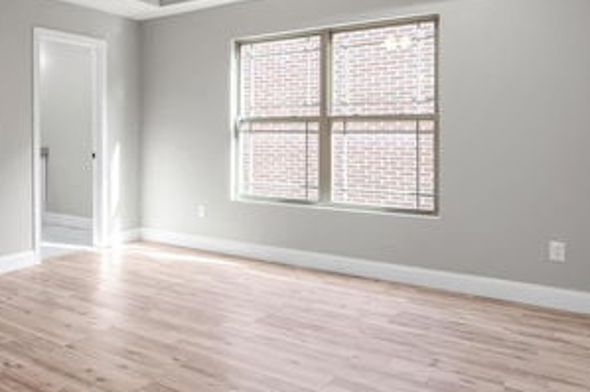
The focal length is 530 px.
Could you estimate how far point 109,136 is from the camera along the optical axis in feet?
17.3

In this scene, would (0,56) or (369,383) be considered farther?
(0,56)

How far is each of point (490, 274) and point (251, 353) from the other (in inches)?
84.4

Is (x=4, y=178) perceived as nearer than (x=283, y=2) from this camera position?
Yes

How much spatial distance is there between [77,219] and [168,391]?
15.2 feet

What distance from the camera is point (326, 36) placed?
4831 mm

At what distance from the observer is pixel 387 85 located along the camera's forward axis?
4.68 meters

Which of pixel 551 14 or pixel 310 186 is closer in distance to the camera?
pixel 551 14

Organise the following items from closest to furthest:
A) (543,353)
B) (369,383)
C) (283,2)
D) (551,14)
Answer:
(369,383) < (543,353) < (551,14) < (283,2)

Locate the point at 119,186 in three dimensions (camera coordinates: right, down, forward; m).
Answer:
(-1.90, -0.10, 5.46)

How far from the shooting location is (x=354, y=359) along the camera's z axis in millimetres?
3080

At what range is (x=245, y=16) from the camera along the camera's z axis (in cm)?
507

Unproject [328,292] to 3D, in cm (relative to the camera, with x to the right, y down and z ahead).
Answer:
(20, 71, 427)

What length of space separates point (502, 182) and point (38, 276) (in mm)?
3652

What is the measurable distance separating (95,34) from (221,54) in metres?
1.31

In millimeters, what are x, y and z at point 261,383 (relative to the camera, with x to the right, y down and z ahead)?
(-193, 897, 2692)

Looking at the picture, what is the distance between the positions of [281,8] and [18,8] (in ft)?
7.84

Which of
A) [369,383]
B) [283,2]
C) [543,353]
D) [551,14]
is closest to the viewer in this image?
[369,383]

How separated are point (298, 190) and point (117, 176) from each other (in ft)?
6.34

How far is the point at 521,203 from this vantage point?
4.28 meters

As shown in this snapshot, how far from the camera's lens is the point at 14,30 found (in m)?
4.05

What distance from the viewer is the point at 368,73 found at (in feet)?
15.5

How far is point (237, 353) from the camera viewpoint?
3.00 metres
